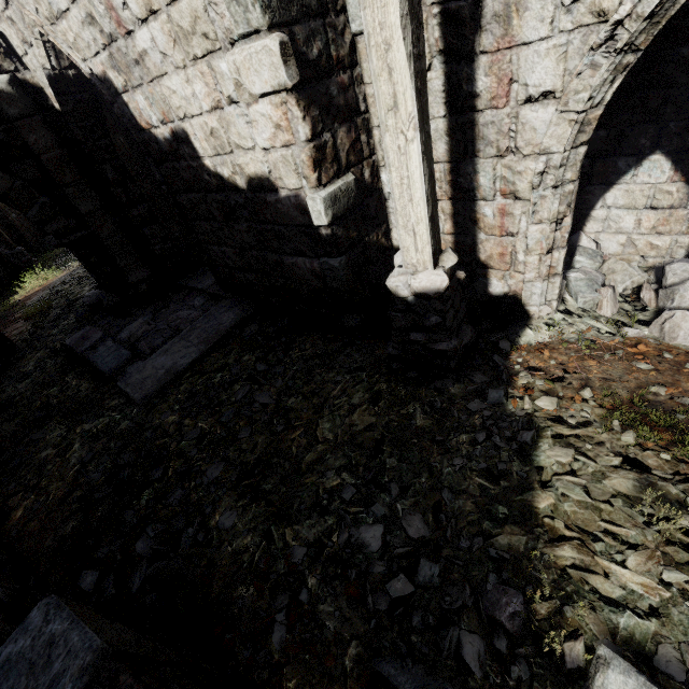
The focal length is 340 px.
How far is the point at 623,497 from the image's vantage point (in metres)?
2.30

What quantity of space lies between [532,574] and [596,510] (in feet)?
2.07

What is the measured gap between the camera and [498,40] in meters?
2.82

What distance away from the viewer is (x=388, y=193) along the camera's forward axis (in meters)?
4.35

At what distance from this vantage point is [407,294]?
127 inches

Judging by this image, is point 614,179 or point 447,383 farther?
point 614,179

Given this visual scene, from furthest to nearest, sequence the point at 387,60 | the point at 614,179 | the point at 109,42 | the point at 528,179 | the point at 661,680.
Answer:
1. the point at 614,179
2. the point at 109,42
3. the point at 528,179
4. the point at 387,60
5. the point at 661,680

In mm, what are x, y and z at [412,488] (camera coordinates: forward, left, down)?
(2711, -538, 1131)

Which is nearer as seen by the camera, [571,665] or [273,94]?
[571,665]

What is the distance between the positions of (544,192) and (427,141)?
1.48 meters

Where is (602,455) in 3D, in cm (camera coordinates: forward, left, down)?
(258, -193, 84)

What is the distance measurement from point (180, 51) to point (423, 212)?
117 inches

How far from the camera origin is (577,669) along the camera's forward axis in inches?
68.1

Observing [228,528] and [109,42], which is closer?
[228,528]

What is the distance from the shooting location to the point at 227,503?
311 cm

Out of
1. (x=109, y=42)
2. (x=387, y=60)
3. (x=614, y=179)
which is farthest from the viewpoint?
(x=614, y=179)

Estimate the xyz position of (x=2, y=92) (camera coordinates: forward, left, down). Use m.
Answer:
(5.18, 5.14, -3.80)

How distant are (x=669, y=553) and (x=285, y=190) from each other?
13.9 feet

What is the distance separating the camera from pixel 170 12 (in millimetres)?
3154

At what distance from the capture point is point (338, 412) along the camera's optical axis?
3572 mm

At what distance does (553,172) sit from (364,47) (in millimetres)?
2226

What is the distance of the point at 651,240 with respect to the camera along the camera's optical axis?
5715mm

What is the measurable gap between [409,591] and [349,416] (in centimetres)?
162
